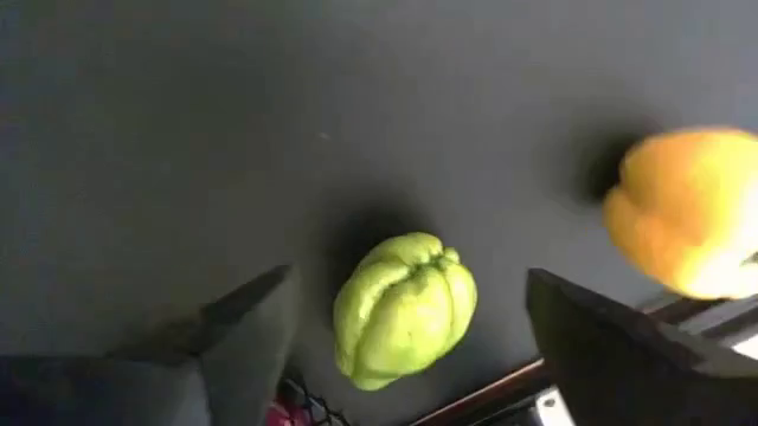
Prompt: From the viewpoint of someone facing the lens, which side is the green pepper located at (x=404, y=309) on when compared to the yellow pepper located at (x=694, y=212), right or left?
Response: right

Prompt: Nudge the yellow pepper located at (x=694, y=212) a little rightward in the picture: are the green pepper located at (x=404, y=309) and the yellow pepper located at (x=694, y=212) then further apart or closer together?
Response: further apart

